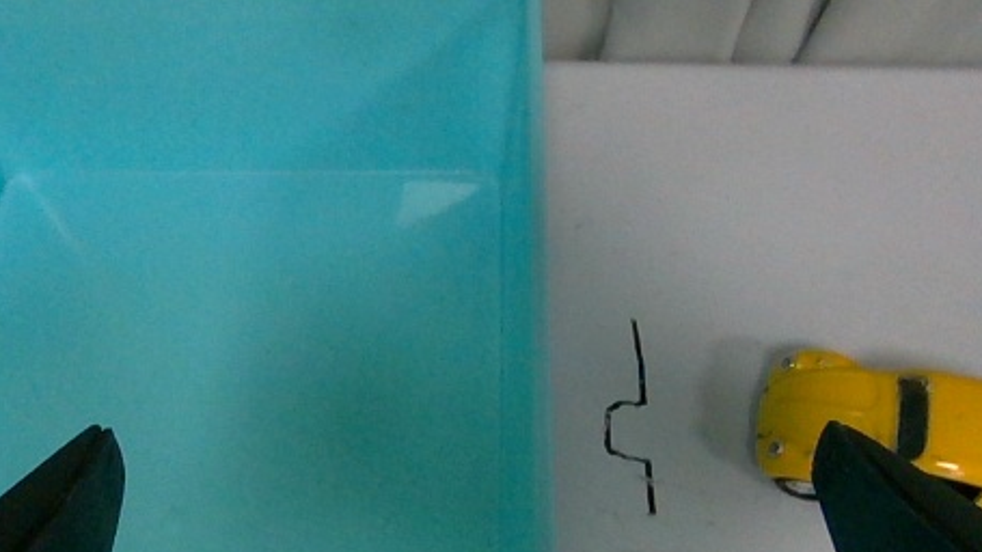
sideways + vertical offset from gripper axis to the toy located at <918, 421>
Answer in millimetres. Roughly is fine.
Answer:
right 154, down 104
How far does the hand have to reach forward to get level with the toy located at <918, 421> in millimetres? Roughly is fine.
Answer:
120
